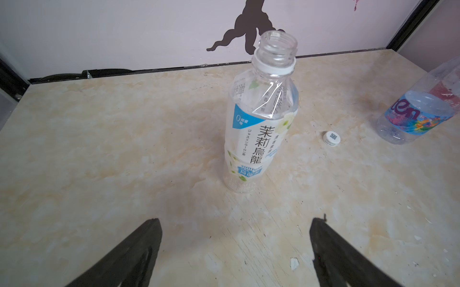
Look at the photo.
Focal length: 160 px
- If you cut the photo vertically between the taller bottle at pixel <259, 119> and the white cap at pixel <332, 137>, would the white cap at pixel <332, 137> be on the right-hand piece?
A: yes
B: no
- A
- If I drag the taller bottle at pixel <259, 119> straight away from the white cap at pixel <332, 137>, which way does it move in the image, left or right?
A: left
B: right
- A
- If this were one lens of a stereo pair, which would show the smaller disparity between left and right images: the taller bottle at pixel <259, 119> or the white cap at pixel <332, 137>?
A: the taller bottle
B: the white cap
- B
